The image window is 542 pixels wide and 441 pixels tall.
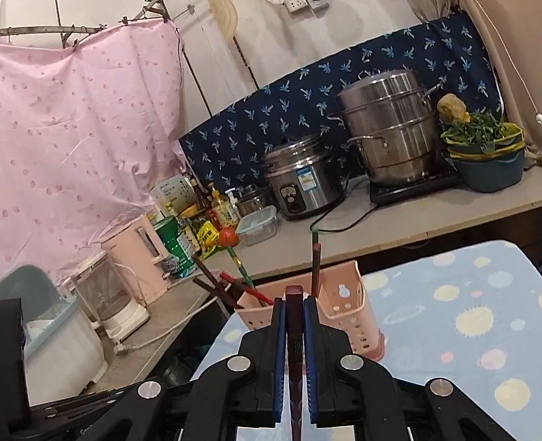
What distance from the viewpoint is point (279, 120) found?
1.182 m

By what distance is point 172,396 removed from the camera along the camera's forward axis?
0.067 m

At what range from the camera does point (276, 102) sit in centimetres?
114.9

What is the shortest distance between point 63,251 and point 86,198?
0.210 metres

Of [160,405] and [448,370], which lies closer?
[160,405]

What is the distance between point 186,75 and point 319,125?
2.515ft

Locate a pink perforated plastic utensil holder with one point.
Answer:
(348,313)

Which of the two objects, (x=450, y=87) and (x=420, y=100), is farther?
(x=450, y=87)

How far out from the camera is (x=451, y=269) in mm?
465

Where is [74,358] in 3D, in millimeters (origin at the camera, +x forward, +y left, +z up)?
(457, 428, -282)

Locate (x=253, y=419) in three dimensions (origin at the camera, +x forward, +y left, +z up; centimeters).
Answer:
(6.2, 0.6, -5.1)

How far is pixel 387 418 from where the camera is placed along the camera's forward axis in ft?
0.164

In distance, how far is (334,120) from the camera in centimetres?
110.7

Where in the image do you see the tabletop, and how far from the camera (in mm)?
(503, 341), 265 mm

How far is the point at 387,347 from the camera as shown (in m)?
0.378

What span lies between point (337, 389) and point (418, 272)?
0.522 m

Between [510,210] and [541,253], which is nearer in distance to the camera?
[510,210]

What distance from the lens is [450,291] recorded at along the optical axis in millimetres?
414

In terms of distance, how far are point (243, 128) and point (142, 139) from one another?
1.502 feet

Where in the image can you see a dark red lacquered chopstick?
(294, 389)
